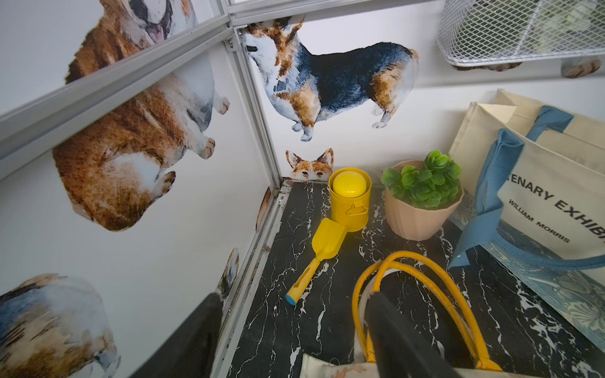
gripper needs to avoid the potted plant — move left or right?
left
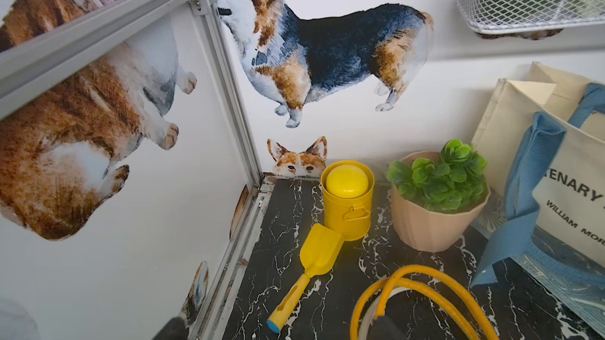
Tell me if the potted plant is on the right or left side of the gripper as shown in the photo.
right
